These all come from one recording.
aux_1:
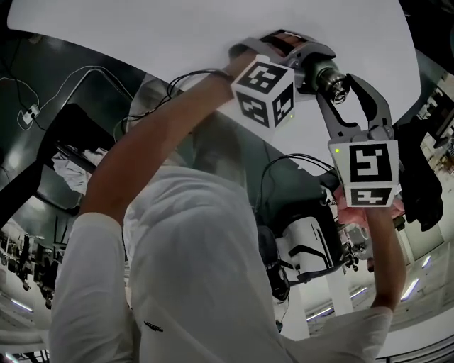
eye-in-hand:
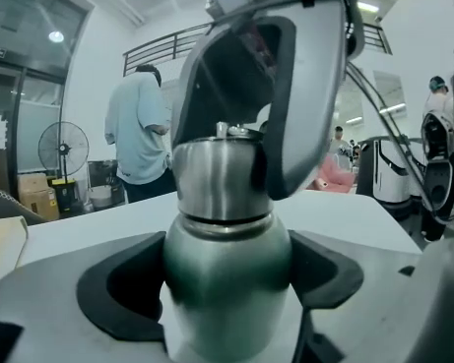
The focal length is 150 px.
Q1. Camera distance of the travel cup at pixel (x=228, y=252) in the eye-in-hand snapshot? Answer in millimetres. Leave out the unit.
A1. 67

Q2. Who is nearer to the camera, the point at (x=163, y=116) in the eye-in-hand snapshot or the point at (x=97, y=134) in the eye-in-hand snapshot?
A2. point at (x=163, y=116) in the eye-in-hand snapshot

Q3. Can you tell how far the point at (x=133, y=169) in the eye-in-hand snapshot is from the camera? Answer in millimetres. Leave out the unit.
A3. 739

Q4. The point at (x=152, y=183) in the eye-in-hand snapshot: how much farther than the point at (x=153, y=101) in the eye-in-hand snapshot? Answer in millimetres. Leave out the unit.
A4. 157

